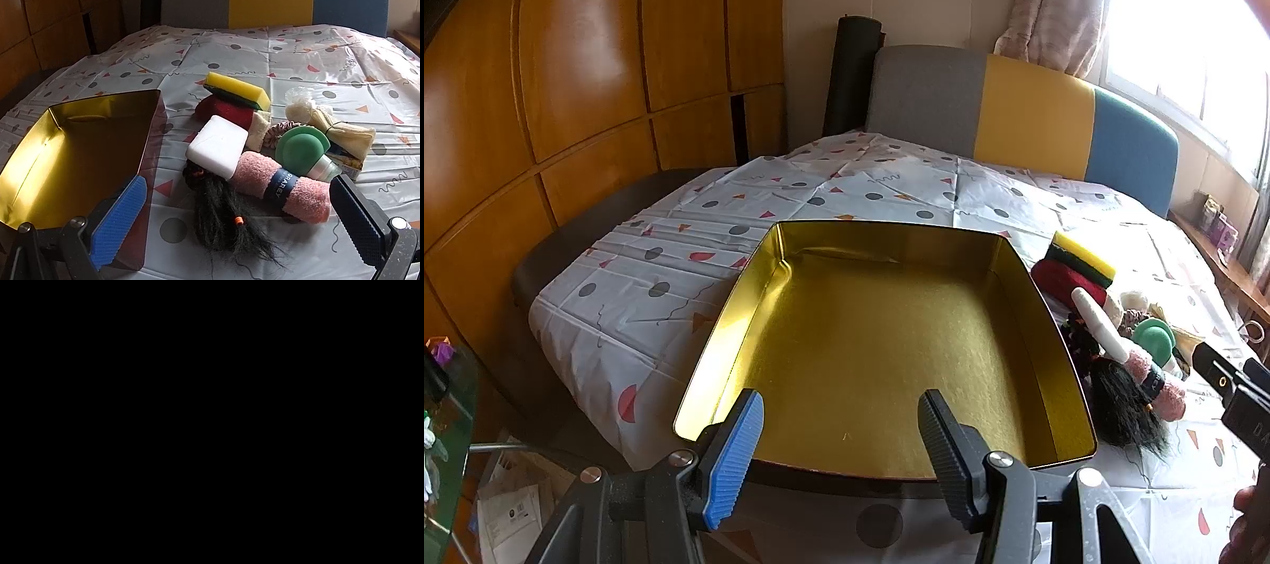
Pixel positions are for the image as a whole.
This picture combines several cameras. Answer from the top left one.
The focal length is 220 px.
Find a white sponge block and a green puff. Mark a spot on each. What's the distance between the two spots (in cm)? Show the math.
White sponge block: at (218, 145), depth ≈ 24.8 cm
Green puff: at (302, 151), depth ≈ 26.0 cm
Difference in the image plane ≈ 10.2 cm
Depth difference = 26.0 - 24.8 = 1.2 cm
Total distance = √(difference in the image plane² + depth difference²) = √(10.2² + 1.2²) = 10.3 cm
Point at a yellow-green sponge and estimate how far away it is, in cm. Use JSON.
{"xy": [239, 90], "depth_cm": 33.5}
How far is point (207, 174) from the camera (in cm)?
23.2
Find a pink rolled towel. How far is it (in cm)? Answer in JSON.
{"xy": [282, 187], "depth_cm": 22.0}
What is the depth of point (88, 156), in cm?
29.1
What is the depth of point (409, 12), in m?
0.93
